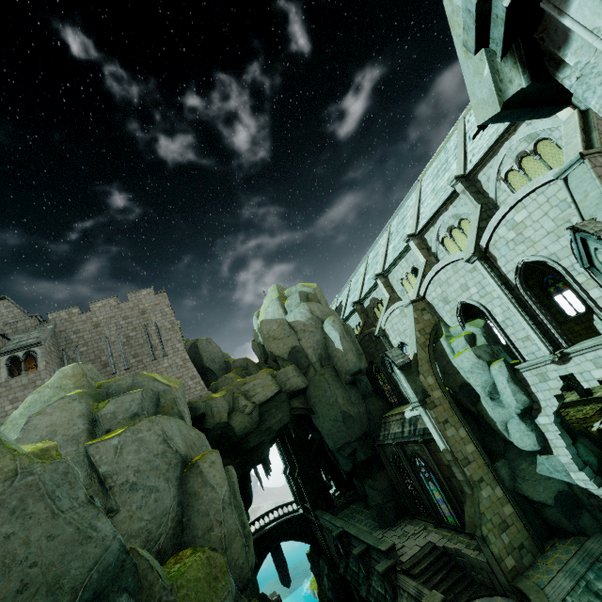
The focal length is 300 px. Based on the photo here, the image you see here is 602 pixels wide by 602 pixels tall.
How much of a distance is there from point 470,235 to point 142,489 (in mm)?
20749

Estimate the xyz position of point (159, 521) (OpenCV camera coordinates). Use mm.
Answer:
(-5758, 8971, 12242)

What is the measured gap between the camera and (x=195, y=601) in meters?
8.98

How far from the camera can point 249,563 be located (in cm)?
1296

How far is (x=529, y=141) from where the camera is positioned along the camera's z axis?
1616cm

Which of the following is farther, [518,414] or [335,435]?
[335,435]

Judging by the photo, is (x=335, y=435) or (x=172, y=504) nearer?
(x=172, y=504)

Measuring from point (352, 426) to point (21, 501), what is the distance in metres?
22.8

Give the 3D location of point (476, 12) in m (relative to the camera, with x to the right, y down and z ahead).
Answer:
(0.84, -1.39, 1.45)

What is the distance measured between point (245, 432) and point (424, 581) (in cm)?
1419

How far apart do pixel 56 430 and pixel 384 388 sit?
25.9 meters

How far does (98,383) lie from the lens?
1639 centimetres

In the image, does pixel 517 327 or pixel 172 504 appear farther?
pixel 517 327

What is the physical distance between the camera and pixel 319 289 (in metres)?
32.2

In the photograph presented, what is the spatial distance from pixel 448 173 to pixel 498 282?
1118 cm

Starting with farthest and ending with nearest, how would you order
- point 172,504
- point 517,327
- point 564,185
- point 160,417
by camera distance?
1. point 517,327
2. point 160,417
3. point 172,504
4. point 564,185

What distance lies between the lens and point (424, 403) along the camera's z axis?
1783 centimetres

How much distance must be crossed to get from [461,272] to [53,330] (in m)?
31.7

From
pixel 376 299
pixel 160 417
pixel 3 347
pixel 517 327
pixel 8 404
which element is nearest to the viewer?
pixel 160 417

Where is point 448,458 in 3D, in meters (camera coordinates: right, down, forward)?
(8.35, 8.94, 17.08)

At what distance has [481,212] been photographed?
1806 centimetres

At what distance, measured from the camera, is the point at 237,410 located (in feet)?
79.0

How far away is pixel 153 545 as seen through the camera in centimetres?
1180
